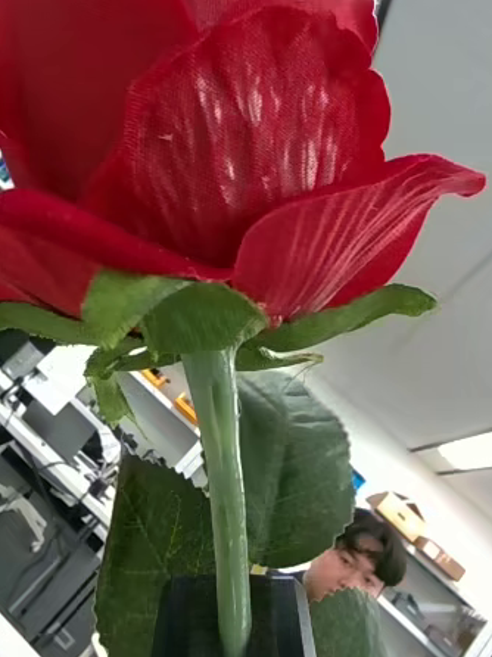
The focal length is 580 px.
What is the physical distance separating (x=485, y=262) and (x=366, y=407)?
11.168 ft

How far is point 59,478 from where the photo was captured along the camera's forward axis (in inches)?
105.17

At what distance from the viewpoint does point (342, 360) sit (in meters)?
5.658

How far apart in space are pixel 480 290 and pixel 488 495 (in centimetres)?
323.4

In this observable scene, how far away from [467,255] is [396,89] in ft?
3.389

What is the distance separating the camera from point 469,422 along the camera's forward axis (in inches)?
185.78

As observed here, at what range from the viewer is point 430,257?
3367mm

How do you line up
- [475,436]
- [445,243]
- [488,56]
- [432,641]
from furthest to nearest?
[432,641]
[475,436]
[445,243]
[488,56]

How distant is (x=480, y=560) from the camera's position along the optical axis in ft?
19.457

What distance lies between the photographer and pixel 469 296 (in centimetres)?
338.2

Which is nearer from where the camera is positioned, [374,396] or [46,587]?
[46,587]

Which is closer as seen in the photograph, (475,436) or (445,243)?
(445,243)

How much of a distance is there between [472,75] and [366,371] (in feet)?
11.481

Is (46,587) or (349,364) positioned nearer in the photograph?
(46,587)

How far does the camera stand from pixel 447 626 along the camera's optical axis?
5.602m

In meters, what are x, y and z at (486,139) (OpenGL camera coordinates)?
(1.020, 0.804, -2.415)

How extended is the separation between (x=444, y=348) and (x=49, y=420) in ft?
8.715

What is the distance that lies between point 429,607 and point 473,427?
2.066m

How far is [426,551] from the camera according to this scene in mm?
5504

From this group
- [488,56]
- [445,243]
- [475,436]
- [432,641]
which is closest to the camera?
[488,56]

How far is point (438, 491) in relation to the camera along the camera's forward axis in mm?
6147

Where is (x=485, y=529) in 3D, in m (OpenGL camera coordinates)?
(2.466, -2.072, -6.044)

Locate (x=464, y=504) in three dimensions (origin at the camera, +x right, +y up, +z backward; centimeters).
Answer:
(228.2, -183.7, -611.7)
